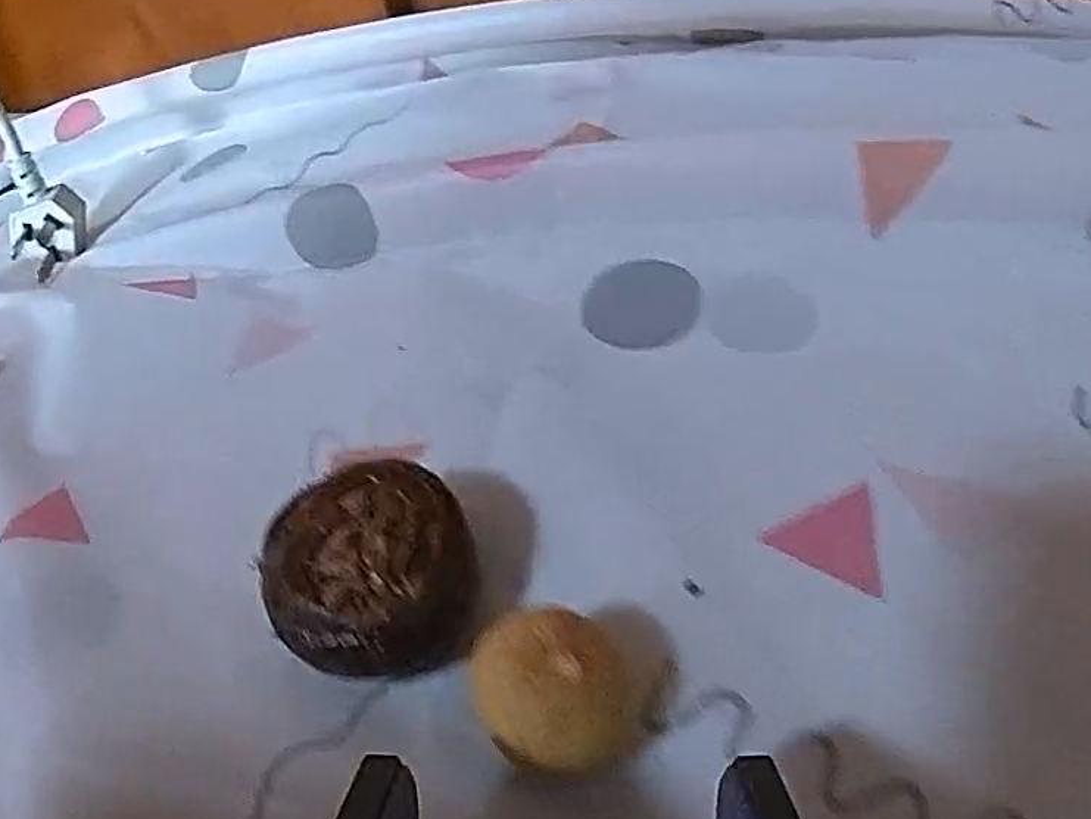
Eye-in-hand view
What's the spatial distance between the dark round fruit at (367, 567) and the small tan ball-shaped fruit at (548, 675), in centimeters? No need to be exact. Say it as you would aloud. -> Four centimetres.
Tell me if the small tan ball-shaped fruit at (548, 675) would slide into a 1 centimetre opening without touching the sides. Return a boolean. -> False
